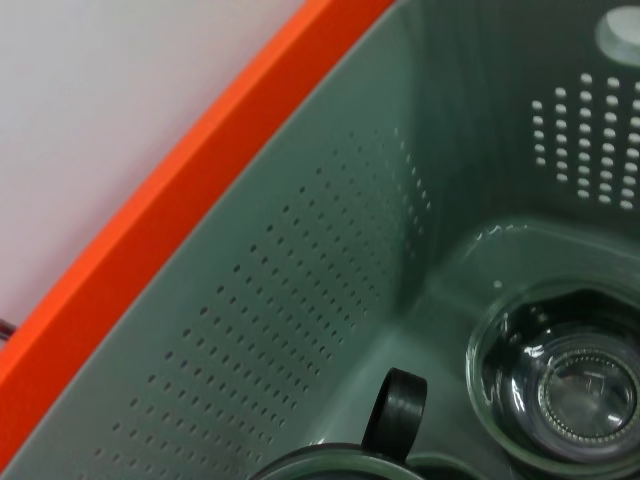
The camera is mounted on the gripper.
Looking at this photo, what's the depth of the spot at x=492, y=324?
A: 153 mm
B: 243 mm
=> B: 243 mm
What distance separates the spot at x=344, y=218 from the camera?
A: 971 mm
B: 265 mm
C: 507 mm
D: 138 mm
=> B: 265 mm
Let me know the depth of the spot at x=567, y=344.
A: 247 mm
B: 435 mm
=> A: 247 mm
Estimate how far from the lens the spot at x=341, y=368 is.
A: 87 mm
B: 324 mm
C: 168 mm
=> B: 324 mm
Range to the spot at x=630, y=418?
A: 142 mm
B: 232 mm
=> B: 232 mm
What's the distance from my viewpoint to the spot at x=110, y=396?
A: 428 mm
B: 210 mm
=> B: 210 mm
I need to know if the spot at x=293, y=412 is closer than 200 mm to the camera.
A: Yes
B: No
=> B: No
